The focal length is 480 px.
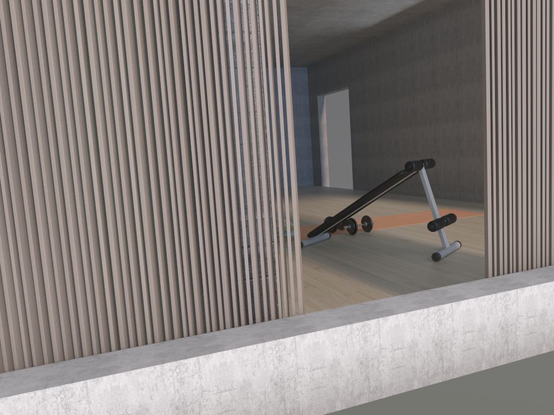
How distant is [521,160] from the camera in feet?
7.32

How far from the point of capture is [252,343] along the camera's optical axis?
1.60 meters

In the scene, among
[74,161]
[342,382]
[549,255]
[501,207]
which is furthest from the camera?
[549,255]

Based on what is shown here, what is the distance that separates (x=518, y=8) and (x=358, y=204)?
6.84ft

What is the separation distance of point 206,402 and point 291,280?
1.78 ft

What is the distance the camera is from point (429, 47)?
7.20 meters

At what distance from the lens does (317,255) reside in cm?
400

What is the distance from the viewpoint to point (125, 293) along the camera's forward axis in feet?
5.35

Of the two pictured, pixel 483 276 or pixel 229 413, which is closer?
pixel 229 413

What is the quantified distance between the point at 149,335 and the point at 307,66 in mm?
10202

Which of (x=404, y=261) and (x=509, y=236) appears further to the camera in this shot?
(x=404, y=261)

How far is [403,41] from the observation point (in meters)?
7.76

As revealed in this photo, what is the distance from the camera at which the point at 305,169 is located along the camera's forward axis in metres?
11.4

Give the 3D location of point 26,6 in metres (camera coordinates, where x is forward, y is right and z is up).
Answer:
(1.46, -0.76, 0.61)

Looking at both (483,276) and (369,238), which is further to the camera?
(369,238)

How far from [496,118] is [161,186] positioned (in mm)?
1510

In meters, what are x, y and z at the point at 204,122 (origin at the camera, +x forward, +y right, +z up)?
(1.67, -0.25, 0.30)

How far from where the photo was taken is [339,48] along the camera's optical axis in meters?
9.30

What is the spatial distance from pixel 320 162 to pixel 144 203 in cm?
960

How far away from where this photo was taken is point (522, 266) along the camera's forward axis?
2275 millimetres

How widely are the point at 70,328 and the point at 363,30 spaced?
7.46 m

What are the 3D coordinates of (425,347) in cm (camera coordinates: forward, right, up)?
(184, 57, -54)

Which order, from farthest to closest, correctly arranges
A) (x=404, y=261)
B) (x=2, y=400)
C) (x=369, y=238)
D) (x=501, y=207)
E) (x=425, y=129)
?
(x=425, y=129) > (x=369, y=238) > (x=404, y=261) > (x=501, y=207) > (x=2, y=400)
